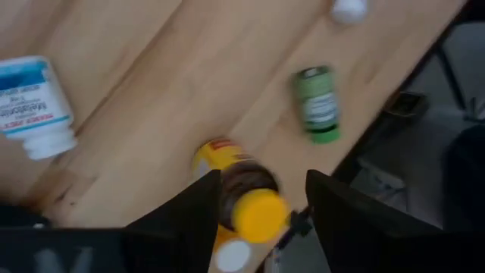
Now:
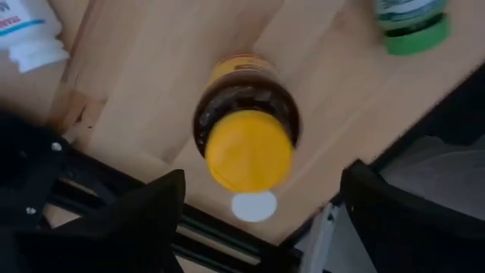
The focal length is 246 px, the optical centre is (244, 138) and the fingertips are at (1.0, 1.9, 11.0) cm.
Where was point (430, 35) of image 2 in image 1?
[332, 134]
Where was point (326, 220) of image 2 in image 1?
[274, 262]
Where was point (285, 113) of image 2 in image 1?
[269, 183]
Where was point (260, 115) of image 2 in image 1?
[265, 191]
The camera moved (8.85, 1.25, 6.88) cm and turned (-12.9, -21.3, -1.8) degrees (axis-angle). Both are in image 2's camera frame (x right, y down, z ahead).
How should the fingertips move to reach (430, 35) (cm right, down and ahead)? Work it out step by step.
Match in image 1: (332, 134)
Lens distortion: small
Corrected for the turn = (332, 134) rotated by (12.9, 21.3, 1.8) degrees = (465, 74)
Disparity in y = 74 - 35 = 39 px
Pixels from centre = 74 - 138 = -64 px
Depth = (focal length · move down - pixels from centre · move ahead) / disparity = (246 · 1.25 - (-64) · 6.88) / 39 = (307.5 - (-440.32)) / 39 = 747.82 / 39 = 19.2 cm
Right of the camera ≈ 14.7 cm
Down from the camera ≈ -8.2 cm
Offset = (right, down, depth) - fingertips = (14.7, -8.2, 19.2) - (1.0, 1.9, 11.0) = (13.7, -10.1, 8.2) cm
Between the fingers? no
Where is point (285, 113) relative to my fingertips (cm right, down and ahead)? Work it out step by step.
Match in image 1: (269, 183)
Lens distortion: small
Corrected for the turn = (269, 183) rotated by (12.9, 21.3, 1.8) degrees = (368, 131)
Disparity in x = 368 - 285 = 83 px
Pixels from centre = 368 - 244 = 124 px
Depth = (focal length · move right - pixels from centre · move ahead) / disparity = (246 · 8.85 - 124 · 6.88) / 83 = (2177.1 - 853.12) / 83 = 1323.98 / 83 = 16.0 cm
Right of the camera = (x - centre x) · depth / focal length = (285 - 244) · 16.0 / 246 = 2.7 cm
Down from the camera = (y - centre y) · depth / focal length = (113 - 138) · 16.0 / 246 = -1.6 cm
Offset = (right, down, depth) - fingertips = (2.7, -1.6, 16.0) - (1.0, 1.9, 11.0) = (1.7, -3.5, 5.0) cm
Between the fingers? no
